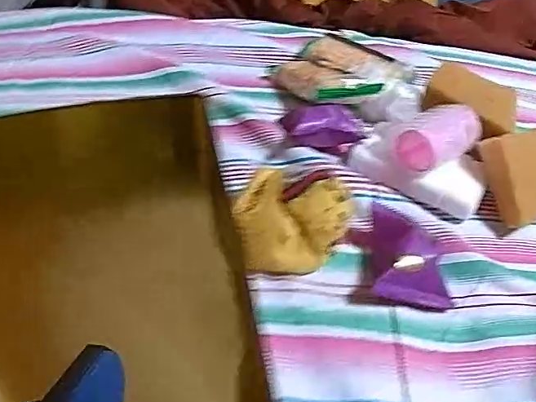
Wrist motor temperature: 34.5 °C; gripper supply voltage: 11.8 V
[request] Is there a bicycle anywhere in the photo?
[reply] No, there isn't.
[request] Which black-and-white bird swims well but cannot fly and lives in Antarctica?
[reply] The penguin
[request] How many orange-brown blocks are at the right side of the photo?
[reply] There are two orange-brown blocks.
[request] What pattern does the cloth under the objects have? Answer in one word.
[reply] Stripes
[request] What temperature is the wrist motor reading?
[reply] The wrist motor reads 34.5 °C.
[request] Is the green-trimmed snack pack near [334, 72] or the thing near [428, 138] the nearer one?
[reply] the thing near [428, 138]
